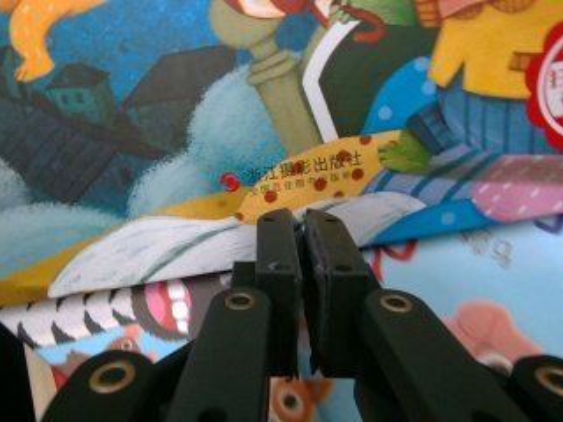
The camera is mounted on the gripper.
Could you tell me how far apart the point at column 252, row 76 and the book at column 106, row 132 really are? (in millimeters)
Estimated: 43 mm.
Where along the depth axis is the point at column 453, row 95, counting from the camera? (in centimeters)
Around 10.5 cm.
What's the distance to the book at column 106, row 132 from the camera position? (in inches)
Depth: 4.1 in.
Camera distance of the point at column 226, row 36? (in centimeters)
About 10.0 cm.
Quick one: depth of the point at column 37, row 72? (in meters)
It's 0.099 m away.
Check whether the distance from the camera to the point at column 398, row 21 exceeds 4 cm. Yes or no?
Yes.
